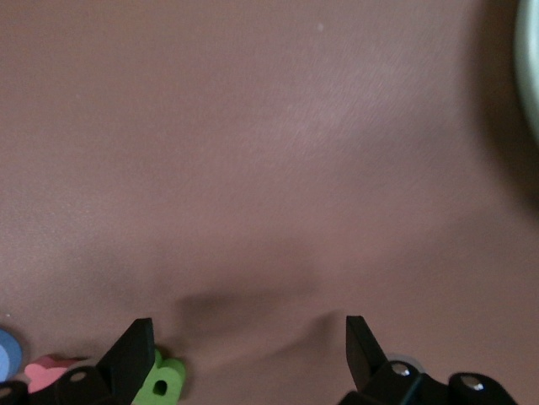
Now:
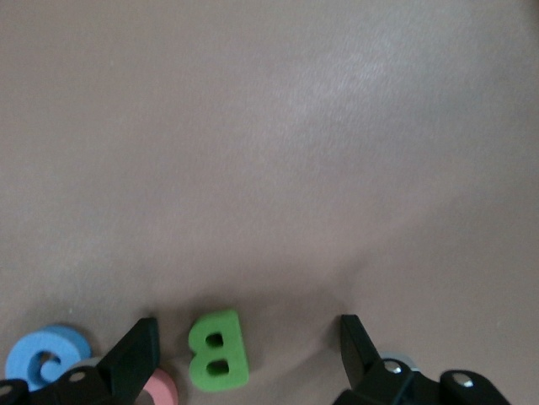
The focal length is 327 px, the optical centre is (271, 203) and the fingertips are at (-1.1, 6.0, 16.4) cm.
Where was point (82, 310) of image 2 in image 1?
[22, 314]
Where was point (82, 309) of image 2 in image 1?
[22, 312]
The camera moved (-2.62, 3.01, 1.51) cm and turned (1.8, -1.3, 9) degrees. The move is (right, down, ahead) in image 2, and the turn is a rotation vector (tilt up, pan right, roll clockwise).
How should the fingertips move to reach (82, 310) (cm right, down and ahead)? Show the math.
In image 1: (22, 314)
Lens distortion: small
Without the rotation = (22, 314) rotated by (-1.8, 1.3, -9) degrees = (51, 361)
Disparity in y = 361 − 310 = 51 px
Pixels from centre = 361 − 203 = 158 px
Depth = (focal length × move down − pixels from centre × move ahead) ÷ disparity = (327 × 3.01 − 158 × 1.51) ÷ 51 = (984.27 − 238.58) ÷ 51 = 745.69 ÷ 51 = 14.6 cm
Right of the camera ≈ -8.6 cm
Down from the camera ≈ 4.8 cm
Offset = (right, down, depth) − fingertips = (-8.6, 4.8, 14.6) − (-1.1, 6.0, 16.4) = (-7.5, -1.2, -1.8) cm
Is that point where the fingertips would close? no
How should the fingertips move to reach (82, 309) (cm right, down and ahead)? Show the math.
In image 1: (22, 312)
Lens distortion: small
Without the rotation = (22, 312) rotated by (-1.8, 1.3, -9) degrees = (51, 359)
Disparity in y = 359 − 309 = 50 px
Pixels from centre = 359 − 203 = 156 px
Depth = (focal length × move down − pixels from centre × move ahead) ÷ disparity = (327 × 3.01 − 156 × 1.51) ÷ 50 = (984.27 − 235.56) ÷ 50 = 748.71 ÷ 50 = 15.0 cm
Right of the camera = (x − centre x) × depth ÷ focal length = (82 − 271) × 15.0 ÷ 327 = -8.7 cm
Down from the camera = (y − centre y) × depth ÷ focal length = (309 − 203) × 15.0 ÷ 327 = 4.9 cm
Offset = (right, down, depth) − fingertips = (-8.7, 4.9, 15.0) − (-1.1, 6.0, 16.4) = (-7.6, -1.1, -1.4) cm
Is that point where the fingertips would close? no
